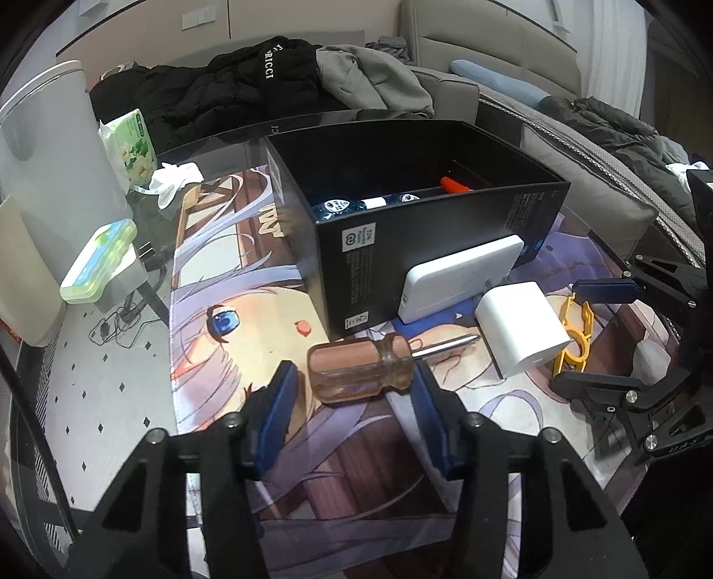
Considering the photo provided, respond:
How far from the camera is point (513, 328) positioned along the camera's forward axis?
11.7 centimetres

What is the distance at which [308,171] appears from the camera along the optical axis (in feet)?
0.602

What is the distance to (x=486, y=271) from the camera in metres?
0.143

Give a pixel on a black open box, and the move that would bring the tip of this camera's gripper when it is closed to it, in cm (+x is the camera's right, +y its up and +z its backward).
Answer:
[428, 218], offset (2.9, 6.6, 2.7)

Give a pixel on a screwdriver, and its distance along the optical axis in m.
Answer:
(361,369), 0.108 m

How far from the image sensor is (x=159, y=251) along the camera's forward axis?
19.1cm

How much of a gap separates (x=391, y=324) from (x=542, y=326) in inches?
3.25

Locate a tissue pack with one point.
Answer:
(131, 147)

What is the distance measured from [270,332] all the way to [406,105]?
85.8 centimetres

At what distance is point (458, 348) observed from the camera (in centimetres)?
13.9

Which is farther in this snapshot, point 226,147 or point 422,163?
point 226,147

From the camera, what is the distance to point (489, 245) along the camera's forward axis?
135 millimetres

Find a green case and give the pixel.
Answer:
(100,260)

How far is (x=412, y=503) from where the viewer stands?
90 millimetres

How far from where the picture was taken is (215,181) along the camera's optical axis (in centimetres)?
27.0

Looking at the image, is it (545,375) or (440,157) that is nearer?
(545,375)

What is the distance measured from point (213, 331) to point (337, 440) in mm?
93

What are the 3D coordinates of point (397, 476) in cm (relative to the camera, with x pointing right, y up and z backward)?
(1.8, -7.8, -9.8)

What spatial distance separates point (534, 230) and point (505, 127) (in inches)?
37.68

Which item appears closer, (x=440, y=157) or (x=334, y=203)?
(x=334, y=203)

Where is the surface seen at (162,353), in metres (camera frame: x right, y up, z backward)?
(-0.521, -0.155, -0.597)
